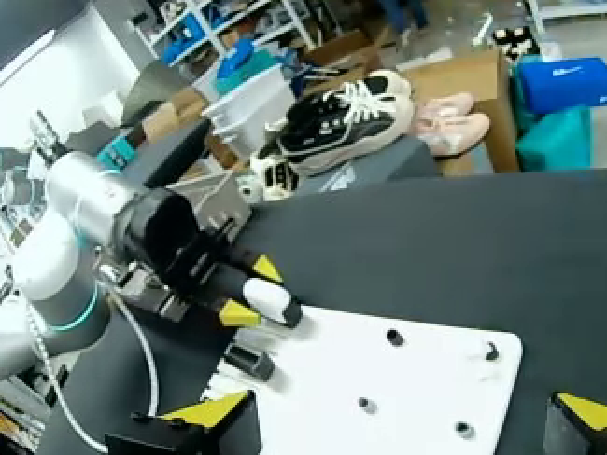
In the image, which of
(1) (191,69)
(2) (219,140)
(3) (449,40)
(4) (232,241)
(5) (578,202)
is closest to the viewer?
(5) (578,202)

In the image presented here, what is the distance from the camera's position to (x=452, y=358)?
0.866 ft

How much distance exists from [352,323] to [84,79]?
5.38 meters

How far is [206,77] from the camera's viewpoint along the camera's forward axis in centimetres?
283.5

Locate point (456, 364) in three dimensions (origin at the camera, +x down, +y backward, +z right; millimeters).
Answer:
(101, -258, 108)

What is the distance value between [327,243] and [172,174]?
1188mm

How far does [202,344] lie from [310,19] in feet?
11.64

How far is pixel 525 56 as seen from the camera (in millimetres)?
1268

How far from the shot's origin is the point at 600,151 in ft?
4.06

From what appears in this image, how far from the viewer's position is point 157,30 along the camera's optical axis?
4687 mm

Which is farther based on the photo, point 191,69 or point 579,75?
point 191,69

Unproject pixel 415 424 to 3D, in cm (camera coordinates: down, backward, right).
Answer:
(13.9, -24.4, 7.3)

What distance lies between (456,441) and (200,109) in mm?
2412

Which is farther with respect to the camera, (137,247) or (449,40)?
(449,40)

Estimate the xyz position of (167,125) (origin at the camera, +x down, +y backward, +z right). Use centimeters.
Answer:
(-63.2, -233.2, -88.1)

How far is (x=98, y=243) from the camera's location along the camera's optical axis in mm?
431

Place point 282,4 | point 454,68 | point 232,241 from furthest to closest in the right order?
point 282,4 → point 454,68 → point 232,241

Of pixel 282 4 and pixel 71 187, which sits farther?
pixel 282 4

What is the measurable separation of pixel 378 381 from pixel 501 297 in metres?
0.12

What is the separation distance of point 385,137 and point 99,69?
5085mm

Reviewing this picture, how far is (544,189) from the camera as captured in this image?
0.33 m

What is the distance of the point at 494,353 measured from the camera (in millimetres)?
242

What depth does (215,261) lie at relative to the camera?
1.379 feet
